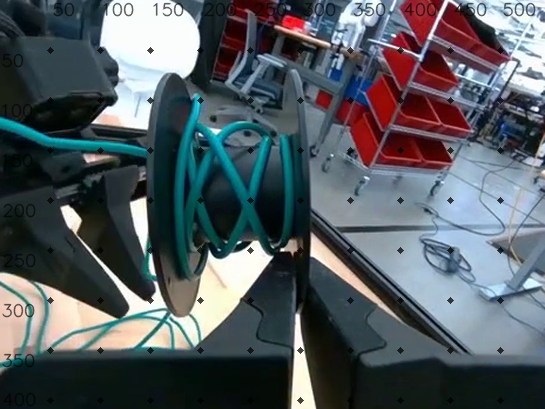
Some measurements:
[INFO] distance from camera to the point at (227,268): 0.41 m
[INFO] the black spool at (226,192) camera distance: 0.11 m
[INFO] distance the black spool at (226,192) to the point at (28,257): 0.15 m
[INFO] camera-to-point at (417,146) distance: 3.36 m
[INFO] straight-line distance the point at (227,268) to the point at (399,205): 3.05 m
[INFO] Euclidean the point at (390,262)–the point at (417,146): 1.51 m
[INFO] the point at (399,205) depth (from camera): 3.24 m
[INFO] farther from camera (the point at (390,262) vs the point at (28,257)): The point at (390,262)
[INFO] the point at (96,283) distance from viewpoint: 0.20 m
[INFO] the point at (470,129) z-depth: 3.46 m
